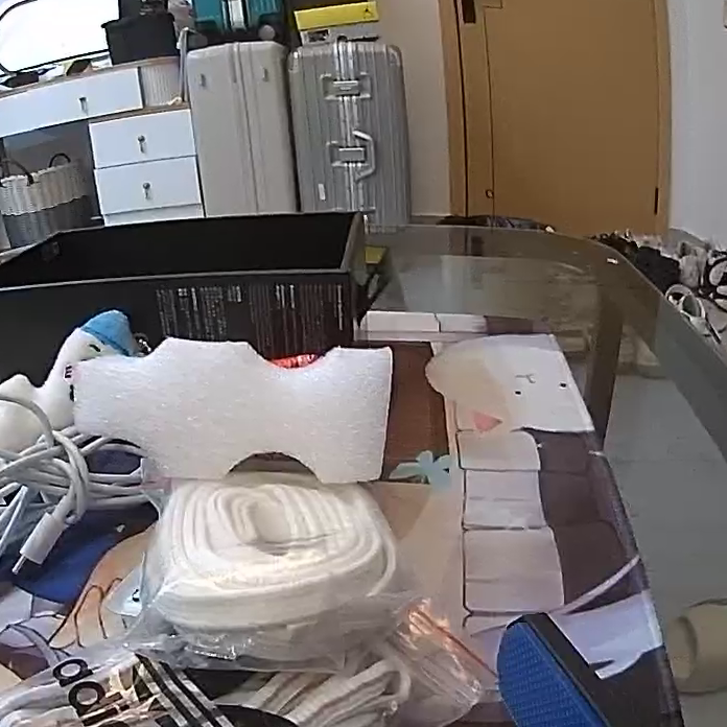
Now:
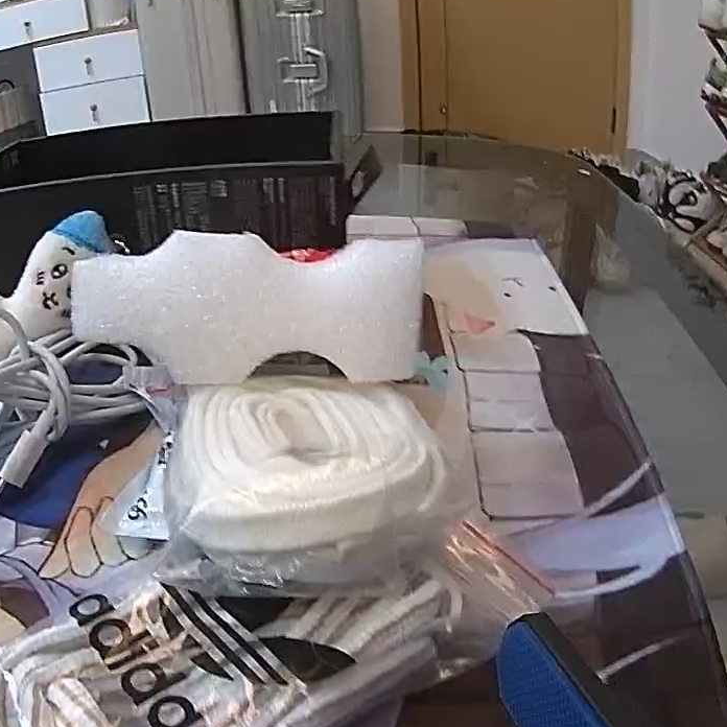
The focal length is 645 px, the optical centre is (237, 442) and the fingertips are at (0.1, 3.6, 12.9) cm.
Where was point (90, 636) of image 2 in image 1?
[69, 696]
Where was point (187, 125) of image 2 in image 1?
[212, 226]
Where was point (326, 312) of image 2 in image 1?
[300, 417]
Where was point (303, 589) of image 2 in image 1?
[258, 664]
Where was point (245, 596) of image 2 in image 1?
[206, 668]
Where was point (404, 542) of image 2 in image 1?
[352, 626]
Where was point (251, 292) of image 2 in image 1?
[232, 397]
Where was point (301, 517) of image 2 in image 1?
[254, 600]
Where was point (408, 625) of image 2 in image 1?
[355, 701]
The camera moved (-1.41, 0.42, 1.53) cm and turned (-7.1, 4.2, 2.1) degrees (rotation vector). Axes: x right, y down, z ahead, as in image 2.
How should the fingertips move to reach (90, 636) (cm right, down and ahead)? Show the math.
Same point in image 1: (69, 696)
Lens distortion: too large to triangulate
Estimated depth ≈ 11.6 cm
Right of the camera ≈ -2.8 cm
Down from the camera ≈ 3.7 cm
Offset = (right, down, depth) − fingertips = (-2.8, 3.7, 11.6) − (0.1, 3.6, 12.9) = (-2.9, 0.1, -1.3) cm
Between the fingers? maybe
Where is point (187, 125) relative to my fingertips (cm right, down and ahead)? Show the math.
Same point in image 1: (212, 226)
Lens distortion: too large to triangulate
Estimated depth ≈ 29.4 cm
Right of the camera ≈ -2.5 cm
Down from the camera ≈ -15.8 cm
Offset = (right, down, depth) − fingertips = (-2.5, -15.8, 29.4) − (0.1, 3.6, 12.9) = (-2.6, -19.4, 16.5) cm
Between the fingers? no
